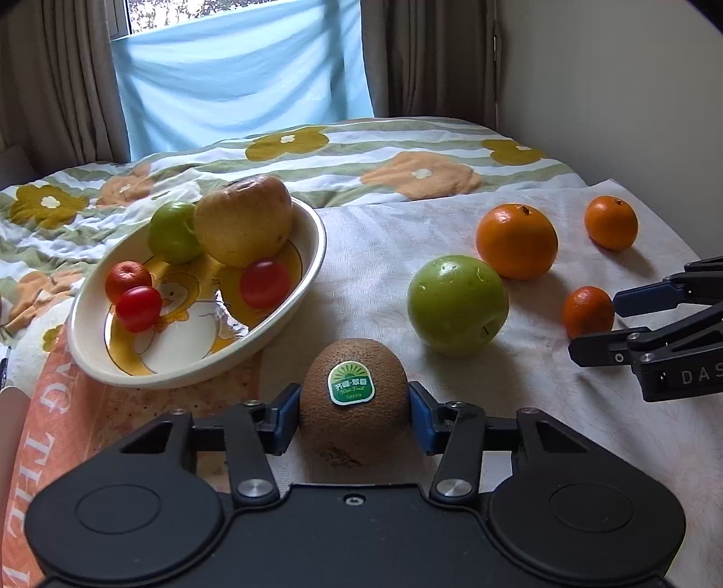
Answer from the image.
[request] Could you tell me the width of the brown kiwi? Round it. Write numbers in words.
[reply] Four centimetres.
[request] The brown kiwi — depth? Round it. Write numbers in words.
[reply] Twelve centimetres.
